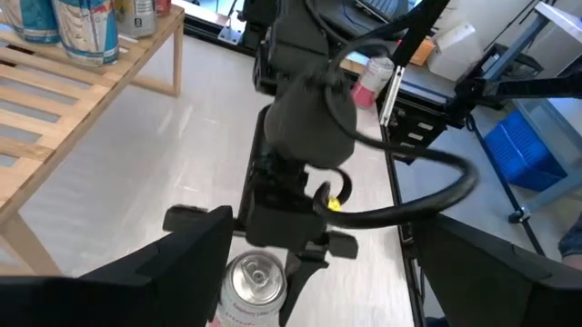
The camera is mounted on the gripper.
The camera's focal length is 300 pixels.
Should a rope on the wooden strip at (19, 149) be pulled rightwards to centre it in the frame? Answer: yes
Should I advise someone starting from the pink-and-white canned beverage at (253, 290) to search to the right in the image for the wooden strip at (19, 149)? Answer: no
